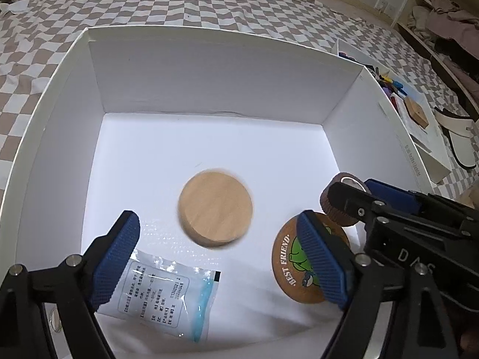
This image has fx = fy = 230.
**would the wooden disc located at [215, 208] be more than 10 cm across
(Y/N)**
N.

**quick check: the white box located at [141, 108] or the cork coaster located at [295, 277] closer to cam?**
The cork coaster.

